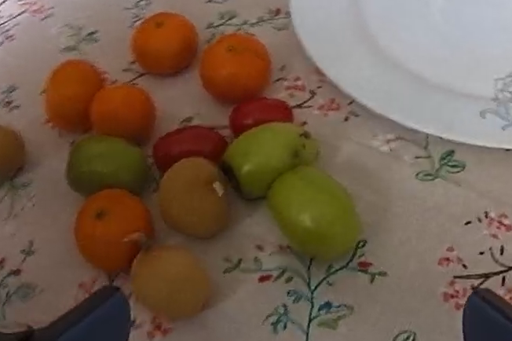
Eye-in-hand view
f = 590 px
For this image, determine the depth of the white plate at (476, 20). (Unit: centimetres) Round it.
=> Around 28 centimetres.
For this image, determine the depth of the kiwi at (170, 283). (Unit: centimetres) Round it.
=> Around 20 centimetres.
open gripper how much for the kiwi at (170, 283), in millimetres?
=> Around 28 millimetres.
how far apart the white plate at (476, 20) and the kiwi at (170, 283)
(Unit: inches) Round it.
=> Around 8 inches.
